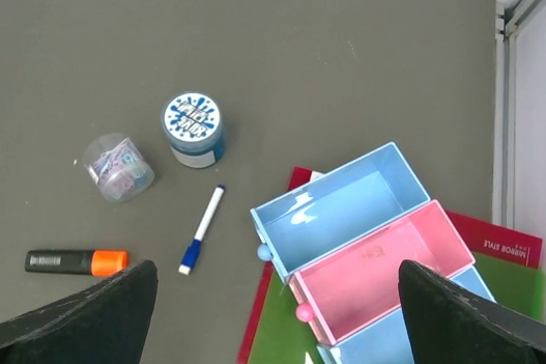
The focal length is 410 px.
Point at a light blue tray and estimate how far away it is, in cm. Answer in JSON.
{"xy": [306, 224], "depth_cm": 47.1}
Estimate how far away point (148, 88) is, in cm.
51.6
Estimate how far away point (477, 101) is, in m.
0.558
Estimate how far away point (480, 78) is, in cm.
56.9
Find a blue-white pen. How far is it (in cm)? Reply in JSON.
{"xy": [189, 260], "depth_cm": 45.1}
